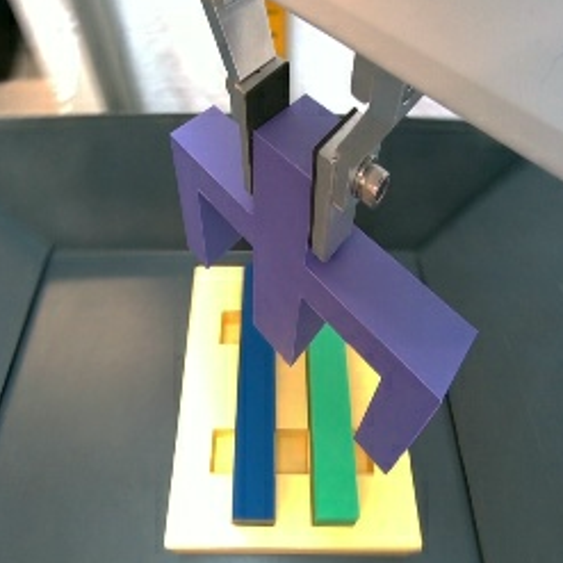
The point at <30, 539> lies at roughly 36 centimeters from the camera.
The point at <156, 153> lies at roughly 42 centimeters from the camera.
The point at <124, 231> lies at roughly 49 centimeters from the camera.
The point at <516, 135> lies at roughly 6 centimeters from the camera.
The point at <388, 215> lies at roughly 49 centimeters from the camera.
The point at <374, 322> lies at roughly 14 centimeters from the camera.
